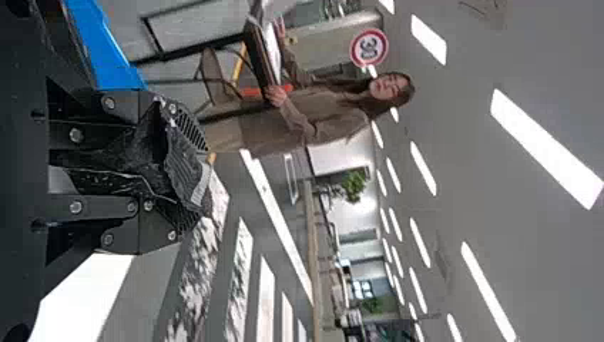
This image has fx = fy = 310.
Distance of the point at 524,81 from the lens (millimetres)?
About 2497 mm from the camera.

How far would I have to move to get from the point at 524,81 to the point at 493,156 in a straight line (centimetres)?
95.1 cm or so.

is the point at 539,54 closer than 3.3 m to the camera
Yes

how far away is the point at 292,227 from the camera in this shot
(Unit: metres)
I'd estimate 5.945 m.

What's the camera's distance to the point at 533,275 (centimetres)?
Approximately 287.6 cm.

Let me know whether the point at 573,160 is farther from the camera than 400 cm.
No

